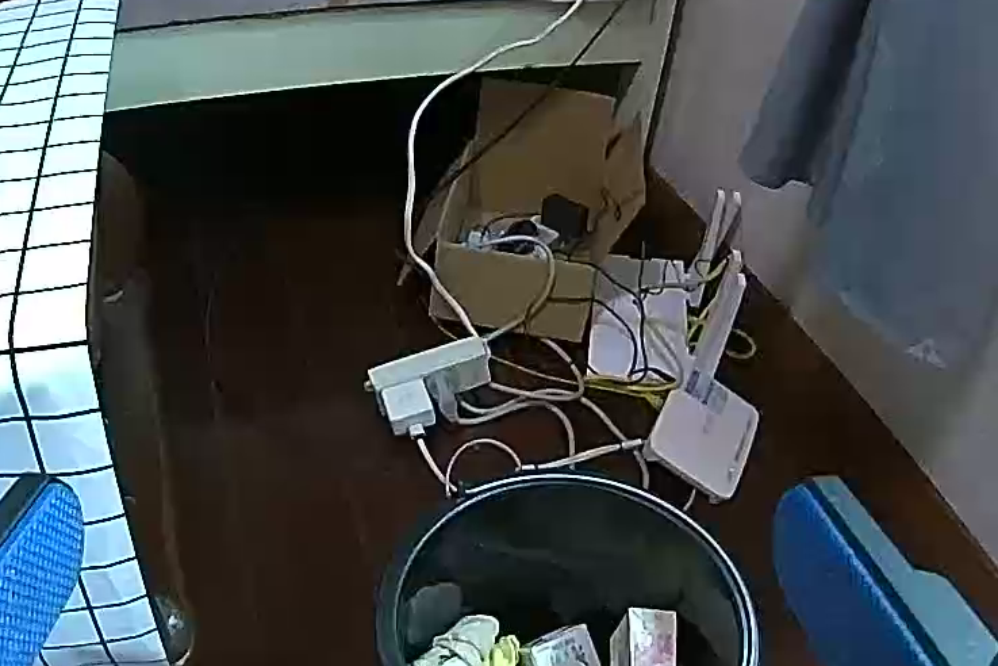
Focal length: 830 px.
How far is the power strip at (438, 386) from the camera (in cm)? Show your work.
Physical size ≈ 13.2 cm
Endpoints: (379, 407), (490, 368)
Apparent size = √((490 - 379)² + (407 - 368)²) = 118 px
Distance = focal length · physical size / apparent size = 830 · 13.2 / 118 = 92.8 cm
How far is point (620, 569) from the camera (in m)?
0.575
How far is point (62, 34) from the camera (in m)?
0.658
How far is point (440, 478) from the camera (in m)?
0.816
